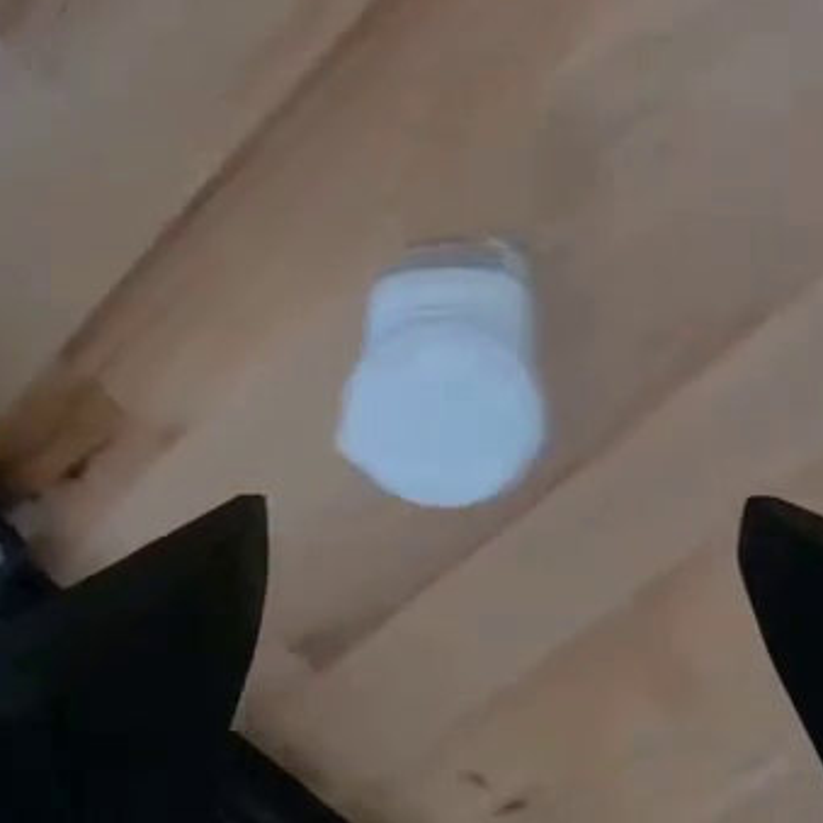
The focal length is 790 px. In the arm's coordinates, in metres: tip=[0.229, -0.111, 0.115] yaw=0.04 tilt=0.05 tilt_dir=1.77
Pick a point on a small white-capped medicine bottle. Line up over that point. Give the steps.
Small white-capped medicine bottle: at (440, 401)
Where the gripper would land: (499, 424)
Offset right in the picture ≈ -0.012 m
Offset up in the picture ≈ 0.004 m
Picture right, in the arm's axes = (cos(yaw), sin(yaw)) = (cos(0.04), sin(0.04)) = (0.999, 0.040)
Picture up, in the arm's axes = (-sin(yaw), cos(yaw)) = (-0.040, 0.999)
Move = offset right · picture right + offset up · picture up = -0.012 · (0.999, 0.040) + 0.004 · (-0.040, 0.999) = (-0.012, 0.004) m
Target = tip + move = (0.229, -0.111) + (-0.012, 0.004) = (0.217, -0.107) m
Distance to move = √((-0.012)² + 0.004²) = 0.013 m
Lined up before moving (within 0.02 m)? 0.013 < 0.02, so yes
